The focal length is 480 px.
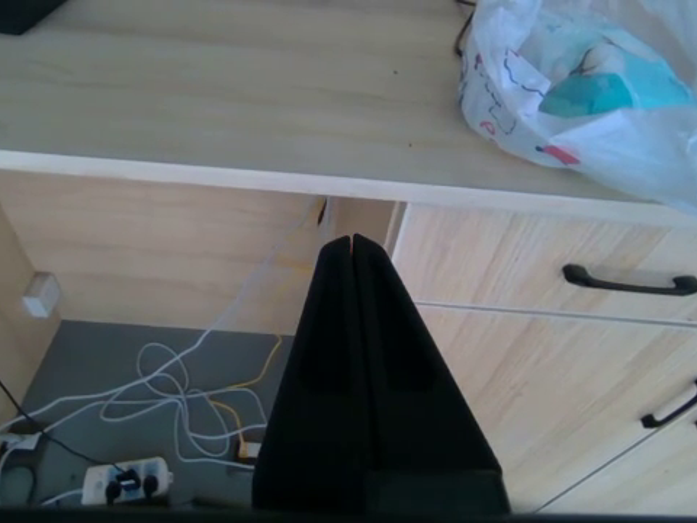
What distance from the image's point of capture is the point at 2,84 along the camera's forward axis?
39.8cm

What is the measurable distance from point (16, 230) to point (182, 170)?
0.960 m

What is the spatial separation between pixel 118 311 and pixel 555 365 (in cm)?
114.4

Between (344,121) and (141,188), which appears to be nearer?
(344,121)

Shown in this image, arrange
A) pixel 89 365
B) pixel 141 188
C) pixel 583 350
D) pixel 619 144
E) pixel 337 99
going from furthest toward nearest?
pixel 89 365 > pixel 141 188 > pixel 583 350 > pixel 337 99 > pixel 619 144

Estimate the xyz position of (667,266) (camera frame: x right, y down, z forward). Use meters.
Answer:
(0.301, 0.005, 0.470)

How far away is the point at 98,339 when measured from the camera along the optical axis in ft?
4.242

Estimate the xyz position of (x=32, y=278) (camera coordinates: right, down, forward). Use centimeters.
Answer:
(-78.7, 4.3, 115.1)

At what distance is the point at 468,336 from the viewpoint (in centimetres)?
54.1

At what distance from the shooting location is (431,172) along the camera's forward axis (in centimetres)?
39.4

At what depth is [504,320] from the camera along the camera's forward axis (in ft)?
1.717

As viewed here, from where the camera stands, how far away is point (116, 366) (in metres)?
1.253

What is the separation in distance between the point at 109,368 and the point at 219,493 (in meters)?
0.451

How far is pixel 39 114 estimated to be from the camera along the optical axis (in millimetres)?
377

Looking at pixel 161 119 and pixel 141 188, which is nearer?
pixel 161 119

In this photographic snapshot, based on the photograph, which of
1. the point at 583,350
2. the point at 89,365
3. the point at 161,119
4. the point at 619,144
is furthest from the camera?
the point at 89,365

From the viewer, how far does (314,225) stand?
108.4 cm

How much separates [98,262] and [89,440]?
0.441 metres

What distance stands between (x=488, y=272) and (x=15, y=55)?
1.615 feet

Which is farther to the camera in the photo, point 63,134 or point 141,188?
point 141,188

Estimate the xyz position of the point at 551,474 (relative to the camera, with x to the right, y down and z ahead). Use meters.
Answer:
(0.353, 0.371, 0.847)

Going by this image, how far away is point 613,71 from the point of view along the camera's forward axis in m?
0.410

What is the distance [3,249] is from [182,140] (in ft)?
3.003
